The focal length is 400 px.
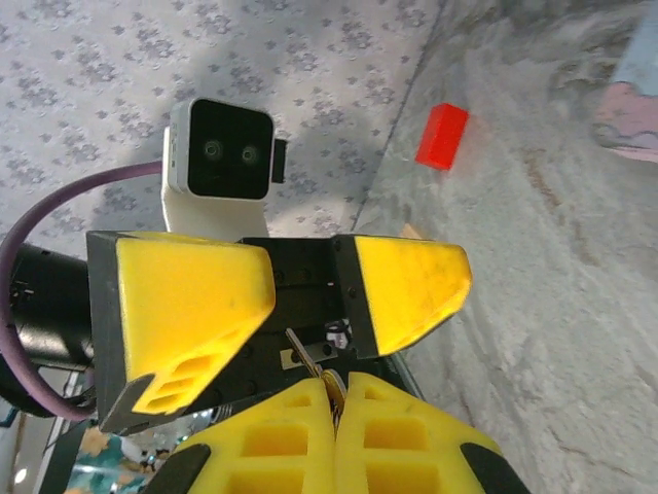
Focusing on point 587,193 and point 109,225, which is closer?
point 587,193

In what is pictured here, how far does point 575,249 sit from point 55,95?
0.654 m

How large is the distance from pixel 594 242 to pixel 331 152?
46.2 cm

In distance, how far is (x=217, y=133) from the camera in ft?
0.573

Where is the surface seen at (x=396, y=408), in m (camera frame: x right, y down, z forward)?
(0.012, 0.030, 0.075)

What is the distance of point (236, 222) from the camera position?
187 mm

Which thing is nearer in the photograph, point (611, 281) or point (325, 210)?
point (611, 281)

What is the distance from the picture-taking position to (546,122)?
298 mm

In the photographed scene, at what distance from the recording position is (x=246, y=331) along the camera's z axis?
9.4 centimetres

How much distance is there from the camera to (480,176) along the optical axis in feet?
1.176

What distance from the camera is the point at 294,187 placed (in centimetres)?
65.4

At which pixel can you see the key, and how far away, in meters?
(330, 381), 0.088 meters

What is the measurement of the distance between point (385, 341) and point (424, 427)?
0.106 metres

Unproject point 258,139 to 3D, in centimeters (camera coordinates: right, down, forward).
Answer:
(-3.4, -5.1, 18.8)

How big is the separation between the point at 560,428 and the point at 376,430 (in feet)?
0.661

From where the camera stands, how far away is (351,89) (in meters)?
0.613

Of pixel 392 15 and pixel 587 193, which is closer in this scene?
pixel 587 193

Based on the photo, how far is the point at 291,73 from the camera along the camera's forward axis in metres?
0.592
